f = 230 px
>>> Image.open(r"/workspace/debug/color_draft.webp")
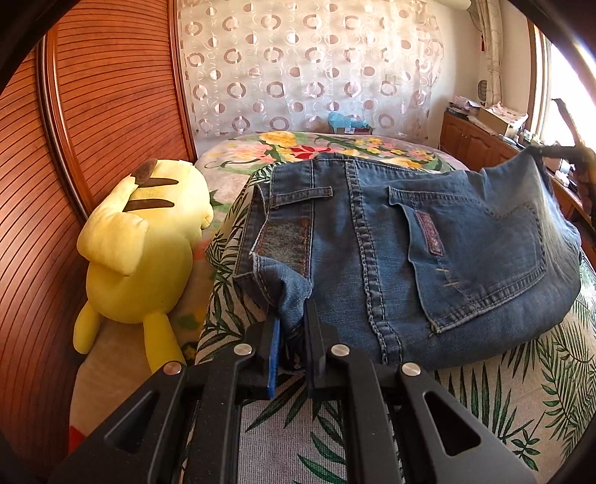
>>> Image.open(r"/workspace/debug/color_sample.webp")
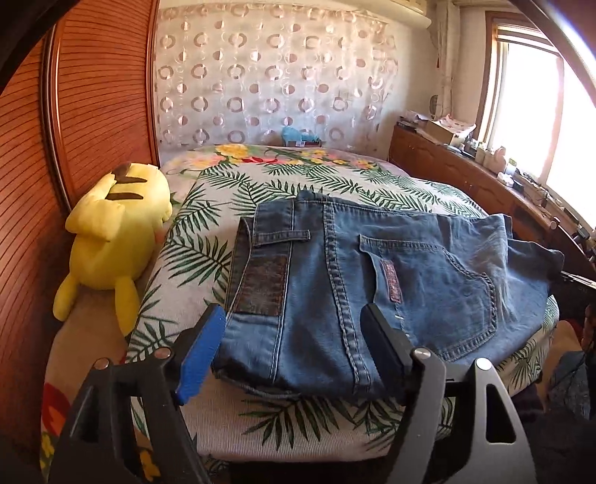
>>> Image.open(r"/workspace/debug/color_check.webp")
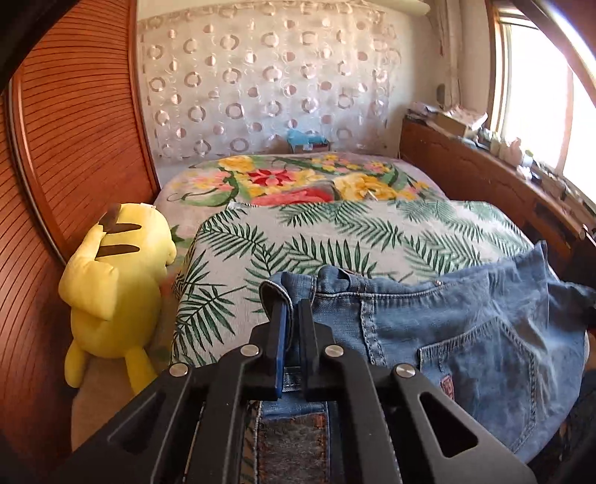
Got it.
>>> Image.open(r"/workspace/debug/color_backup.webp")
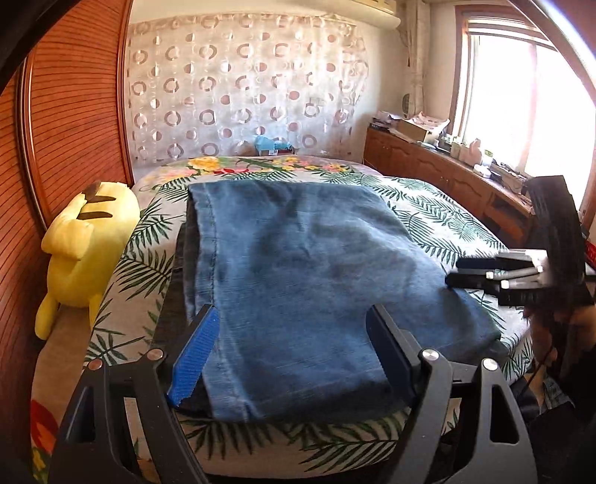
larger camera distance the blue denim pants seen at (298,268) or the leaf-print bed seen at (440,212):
the leaf-print bed
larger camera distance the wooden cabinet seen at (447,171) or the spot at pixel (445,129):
the spot at pixel (445,129)
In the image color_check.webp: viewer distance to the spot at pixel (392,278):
24.5 centimetres
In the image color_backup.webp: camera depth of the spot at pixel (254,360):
12.7 centimetres
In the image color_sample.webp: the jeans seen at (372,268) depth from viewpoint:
20.0 centimetres
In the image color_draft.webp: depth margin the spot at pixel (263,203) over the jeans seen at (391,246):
5.0 centimetres
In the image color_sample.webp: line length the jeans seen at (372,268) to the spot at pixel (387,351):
12.9 centimetres
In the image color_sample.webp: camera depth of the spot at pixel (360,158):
135.0 centimetres
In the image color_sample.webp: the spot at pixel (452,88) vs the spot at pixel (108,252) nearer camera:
the spot at pixel (108,252)
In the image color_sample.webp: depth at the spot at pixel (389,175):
46.9 centimetres
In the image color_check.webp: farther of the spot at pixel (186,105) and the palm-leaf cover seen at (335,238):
the spot at pixel (186,105)
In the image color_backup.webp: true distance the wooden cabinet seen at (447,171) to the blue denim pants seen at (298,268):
155.0 centimetres
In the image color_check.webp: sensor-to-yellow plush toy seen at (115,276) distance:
30.6 centimetres
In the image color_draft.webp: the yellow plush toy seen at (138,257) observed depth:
27.1 centimetres
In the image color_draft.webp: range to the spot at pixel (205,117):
159.4 centimetres
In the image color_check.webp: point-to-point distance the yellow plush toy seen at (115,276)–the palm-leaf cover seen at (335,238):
36.4 centimetres
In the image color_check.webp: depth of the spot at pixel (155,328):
40.2 centimetres
